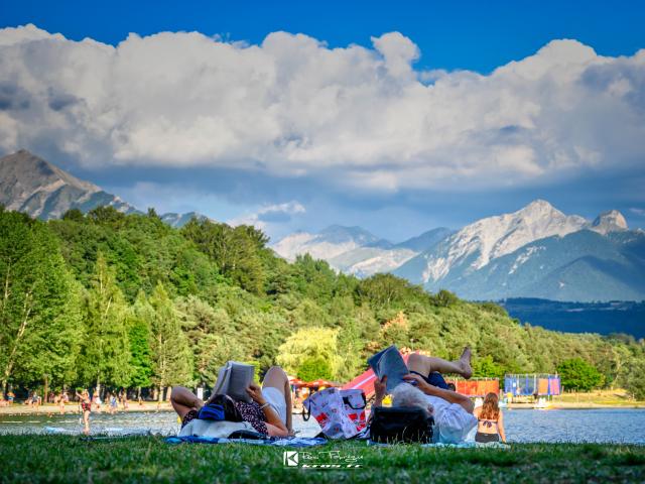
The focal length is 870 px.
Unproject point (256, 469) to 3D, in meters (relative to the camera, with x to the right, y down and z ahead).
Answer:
(-0.68, 2.36, 9.03)

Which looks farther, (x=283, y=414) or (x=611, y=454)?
(x=283, y=414)

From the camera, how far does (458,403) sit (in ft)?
46.9

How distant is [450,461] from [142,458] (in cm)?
350

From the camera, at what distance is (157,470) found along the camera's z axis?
883cm

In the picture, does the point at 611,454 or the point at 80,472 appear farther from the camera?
the point at 611,454

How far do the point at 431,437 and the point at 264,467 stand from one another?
4671 mm

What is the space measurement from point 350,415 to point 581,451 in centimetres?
559

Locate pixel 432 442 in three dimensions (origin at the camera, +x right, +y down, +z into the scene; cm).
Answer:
(170, 308, 1340)

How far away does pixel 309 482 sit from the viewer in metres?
8.19

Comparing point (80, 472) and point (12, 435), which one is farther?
point (12, 435)

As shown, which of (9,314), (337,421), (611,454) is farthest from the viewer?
(9,314)

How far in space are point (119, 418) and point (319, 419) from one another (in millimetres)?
42971

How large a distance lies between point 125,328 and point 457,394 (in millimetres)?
65919

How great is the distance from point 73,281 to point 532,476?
212ft

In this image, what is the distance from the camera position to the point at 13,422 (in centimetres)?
4484

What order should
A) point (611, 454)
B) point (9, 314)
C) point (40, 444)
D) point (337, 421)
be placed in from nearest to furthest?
point (611, 454)
point (40, 444)
point (337, 421)
point (9, 314)

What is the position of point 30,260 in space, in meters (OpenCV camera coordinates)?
(-19.12, 1.22, 57.06)

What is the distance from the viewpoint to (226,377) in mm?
13391

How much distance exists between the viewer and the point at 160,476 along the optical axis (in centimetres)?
835

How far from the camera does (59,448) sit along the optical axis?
459 inches

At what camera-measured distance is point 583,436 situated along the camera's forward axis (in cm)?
4331

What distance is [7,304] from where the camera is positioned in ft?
180
